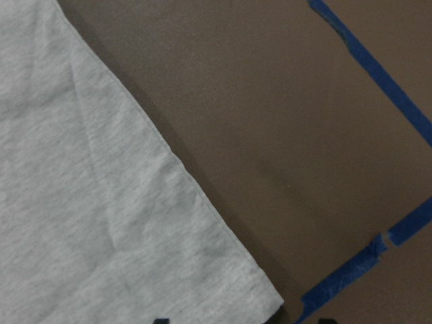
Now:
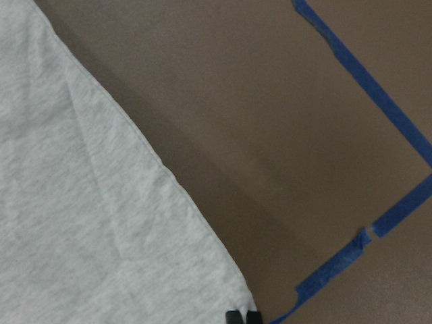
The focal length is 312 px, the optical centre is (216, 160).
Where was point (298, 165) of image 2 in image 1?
[308, 162]
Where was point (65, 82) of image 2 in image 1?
[70, 64]
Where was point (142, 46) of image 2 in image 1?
[151, 34]
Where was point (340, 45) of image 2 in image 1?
[356, 42]
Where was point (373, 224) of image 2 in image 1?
[390, 230]
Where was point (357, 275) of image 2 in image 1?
[371, 286]
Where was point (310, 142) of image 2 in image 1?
[321, 139]
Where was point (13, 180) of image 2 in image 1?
[6, 161]
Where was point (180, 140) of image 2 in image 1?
[184, 130]
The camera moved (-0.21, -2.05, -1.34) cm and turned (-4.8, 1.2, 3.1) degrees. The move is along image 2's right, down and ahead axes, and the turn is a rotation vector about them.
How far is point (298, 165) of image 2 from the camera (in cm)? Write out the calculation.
In image 1: (308, 162)
Lens distortion: small
Corrected for the turn = (308, 162) rotated by (4.8, -1.2, -3.1) degrees = (301, 131)
Shift in y = 131 - 165 = -34 px
Pixels from centre = 131 - 160 = -29 px
Depth = (focal length * move down - pixels from centre * move ahead) / shift = (312 * (-2.05) - (-29) * (-1.34)) / (-34) = (-639.6 - 38.86) / (-34) = -678.46 / (-34) = 20.0 cm
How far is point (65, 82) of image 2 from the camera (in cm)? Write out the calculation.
In image 1: (70, 64)
Lens distortion: small
Corrected for the turn = (70, 64) rotated by (4.8, -1.2, -3.1) degrees = (52, 42)
Shift in y = 42 - 82 = -40 px
Pixels from centre = 42 - 160 = -118 px
Depth = (focal length * move down - pixels from centre * move ahead) / shift = (312 * (-2.05) - (-118) * (-1.34)) / (-40) = (-639.6 - 158.12) / (-40) = -797.72 / (-40) = 19.9 cm
